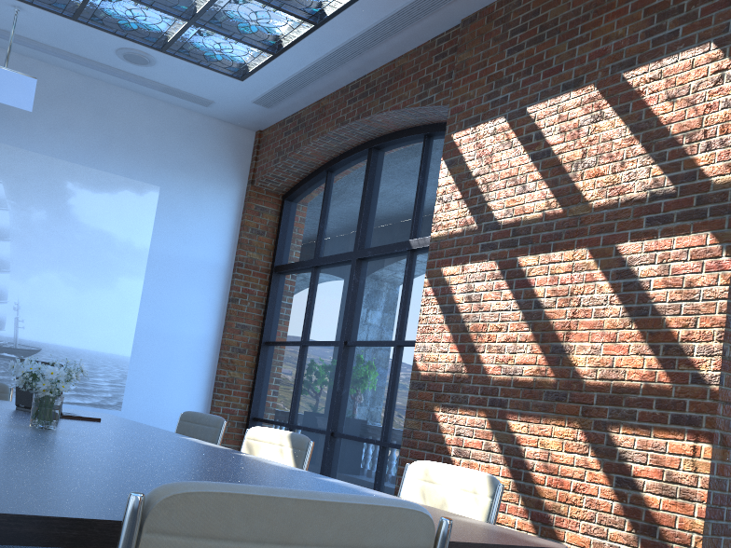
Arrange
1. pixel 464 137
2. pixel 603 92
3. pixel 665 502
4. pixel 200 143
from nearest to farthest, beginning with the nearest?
pixel 665 502, pixel 603 92, pixel 464 137, pixel 200 143

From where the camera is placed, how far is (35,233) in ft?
26.3

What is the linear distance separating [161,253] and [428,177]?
3188 mm

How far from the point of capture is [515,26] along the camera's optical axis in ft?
18.3

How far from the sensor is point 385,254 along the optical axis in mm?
7254

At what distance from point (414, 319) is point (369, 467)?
130 cm

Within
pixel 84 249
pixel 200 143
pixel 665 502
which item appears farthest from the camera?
pixel 200 143

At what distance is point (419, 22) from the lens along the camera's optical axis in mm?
6317

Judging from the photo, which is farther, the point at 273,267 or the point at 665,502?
the point at 273,267

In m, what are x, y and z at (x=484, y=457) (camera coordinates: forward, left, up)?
(4.88, -0.71, -1.10)

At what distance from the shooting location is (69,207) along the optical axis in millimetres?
8213

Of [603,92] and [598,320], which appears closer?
[598,320]

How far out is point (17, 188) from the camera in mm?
7981

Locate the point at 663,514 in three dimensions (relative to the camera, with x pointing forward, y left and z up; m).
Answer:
(3.75, -1.38, -1.11)

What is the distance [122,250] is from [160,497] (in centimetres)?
767

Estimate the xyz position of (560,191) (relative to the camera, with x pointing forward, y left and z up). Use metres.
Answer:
(4.84, -1.13, 0.47)

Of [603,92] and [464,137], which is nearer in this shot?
[603,92]

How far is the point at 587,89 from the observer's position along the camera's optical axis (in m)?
4.85

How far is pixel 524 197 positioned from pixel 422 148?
2118 millimetres

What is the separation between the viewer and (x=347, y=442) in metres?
7.18

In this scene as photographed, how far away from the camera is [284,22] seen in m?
6.67

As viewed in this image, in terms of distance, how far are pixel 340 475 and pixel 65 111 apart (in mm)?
4483

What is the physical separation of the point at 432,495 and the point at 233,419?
6184mm
